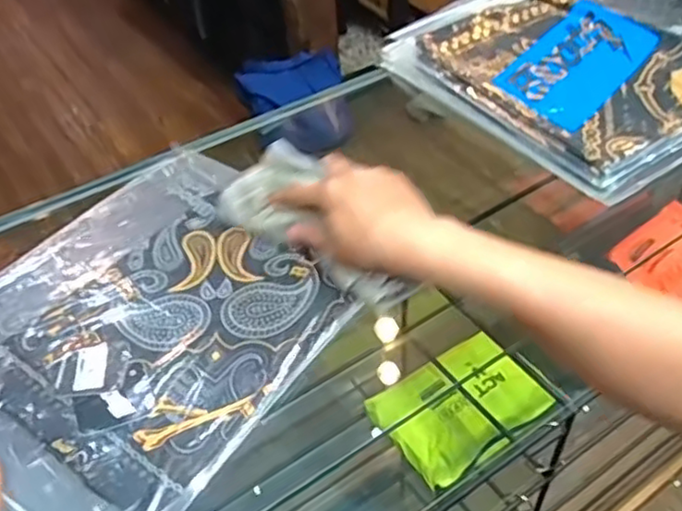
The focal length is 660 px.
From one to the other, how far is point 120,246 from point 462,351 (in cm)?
73.1

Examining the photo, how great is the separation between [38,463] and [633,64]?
0.705 meters

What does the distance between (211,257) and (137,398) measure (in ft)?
0.495

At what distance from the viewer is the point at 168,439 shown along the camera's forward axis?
0.461m

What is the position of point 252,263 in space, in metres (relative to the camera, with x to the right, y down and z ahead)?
(-0.075, 0.010, 0.583)

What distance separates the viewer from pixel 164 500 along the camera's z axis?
1.402ft

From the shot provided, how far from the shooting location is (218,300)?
553 mm

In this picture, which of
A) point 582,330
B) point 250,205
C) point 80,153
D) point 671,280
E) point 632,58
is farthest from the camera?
point 80,153

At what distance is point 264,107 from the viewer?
8.463 ft

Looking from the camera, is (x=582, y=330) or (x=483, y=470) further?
(x=483, y=470)

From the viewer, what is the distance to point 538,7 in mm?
843

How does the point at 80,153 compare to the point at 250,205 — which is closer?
the point at 250,205

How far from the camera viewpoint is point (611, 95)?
71.2cm

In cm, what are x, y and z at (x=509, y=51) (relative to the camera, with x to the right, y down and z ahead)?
(19.5, -23.0, 77.9)

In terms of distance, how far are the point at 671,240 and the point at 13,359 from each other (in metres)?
1.258

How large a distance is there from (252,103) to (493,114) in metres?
1.993

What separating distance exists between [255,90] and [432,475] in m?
1.858

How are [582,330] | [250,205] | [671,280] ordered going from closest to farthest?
[582,330] → [250,205] → [671,280]

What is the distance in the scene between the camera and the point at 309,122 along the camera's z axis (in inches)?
112.92

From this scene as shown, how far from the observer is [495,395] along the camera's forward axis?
1.127 meters

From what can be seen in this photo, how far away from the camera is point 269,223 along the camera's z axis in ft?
1.947

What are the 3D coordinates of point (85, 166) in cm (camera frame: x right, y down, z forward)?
(-96.8, -32.4, 264.9)

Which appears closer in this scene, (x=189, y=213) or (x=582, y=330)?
(x=582, y=330)
